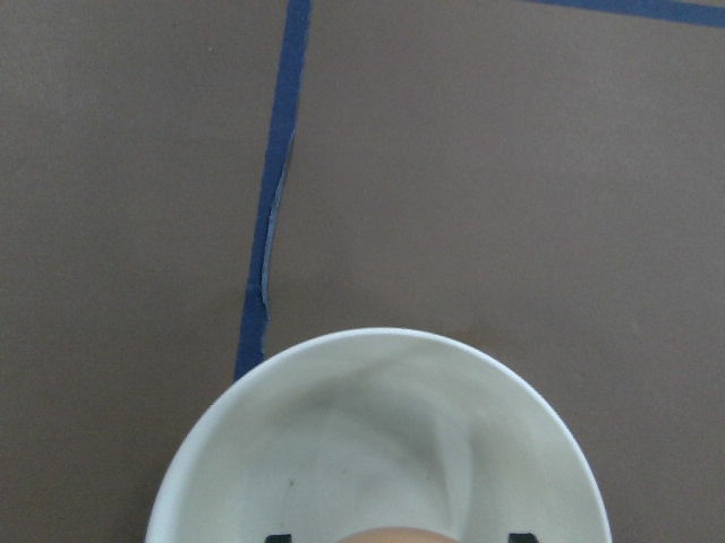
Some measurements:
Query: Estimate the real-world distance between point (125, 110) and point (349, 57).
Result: about 91 mm
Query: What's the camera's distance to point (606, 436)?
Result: about 194 mm
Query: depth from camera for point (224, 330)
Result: about 192 mm
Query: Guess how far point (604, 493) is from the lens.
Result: about 192 mm
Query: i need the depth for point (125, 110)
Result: about 205 mm
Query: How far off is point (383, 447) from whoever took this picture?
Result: about 192 mm
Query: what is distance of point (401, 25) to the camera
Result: about 220 mm
